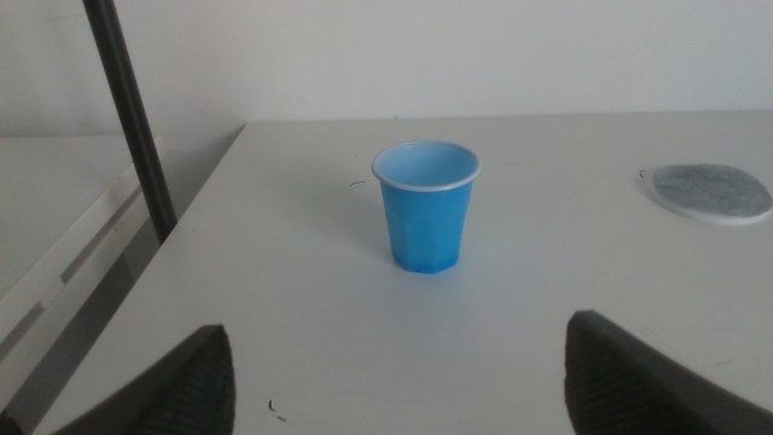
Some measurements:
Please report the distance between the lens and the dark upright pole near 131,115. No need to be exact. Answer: Somewhere near 42 centimetres.
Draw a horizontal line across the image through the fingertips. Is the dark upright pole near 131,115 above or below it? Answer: In the image, the dark upright pole near 131,115 is above the fingertips.
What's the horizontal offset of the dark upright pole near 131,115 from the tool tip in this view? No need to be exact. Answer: 20 centimetres to the left, approximately.
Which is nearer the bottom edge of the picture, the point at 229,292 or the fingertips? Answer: The fingertips are nearer the bottom of the picture than the point at 229,292.
